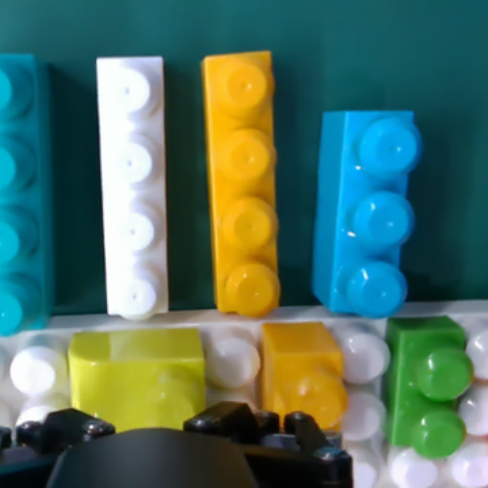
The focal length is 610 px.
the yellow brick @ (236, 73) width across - 3 cm.
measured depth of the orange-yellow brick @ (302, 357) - 28 cm.
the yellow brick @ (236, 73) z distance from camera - 27 cm.
